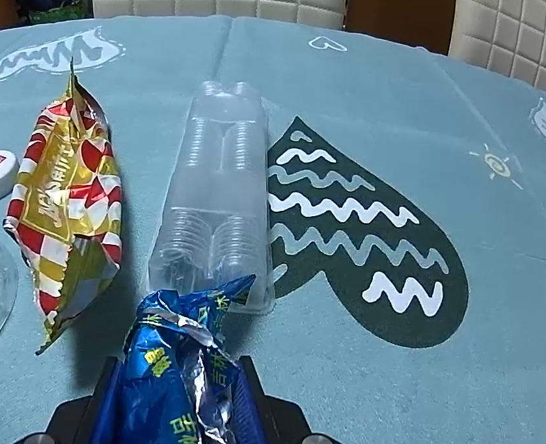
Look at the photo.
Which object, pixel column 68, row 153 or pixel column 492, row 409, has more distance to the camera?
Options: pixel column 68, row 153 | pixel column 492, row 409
pixel column 68, row 153
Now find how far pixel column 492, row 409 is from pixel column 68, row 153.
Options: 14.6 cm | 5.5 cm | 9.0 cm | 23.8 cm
23.8 cm
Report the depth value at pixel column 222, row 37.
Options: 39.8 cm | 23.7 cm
39.8 cm
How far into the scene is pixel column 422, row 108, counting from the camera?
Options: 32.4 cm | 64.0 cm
32.4 cm
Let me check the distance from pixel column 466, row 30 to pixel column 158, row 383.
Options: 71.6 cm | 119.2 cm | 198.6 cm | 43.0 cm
71.6 cm
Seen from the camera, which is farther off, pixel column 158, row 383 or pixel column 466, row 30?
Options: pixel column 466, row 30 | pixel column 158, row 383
pixel column 466, row 30
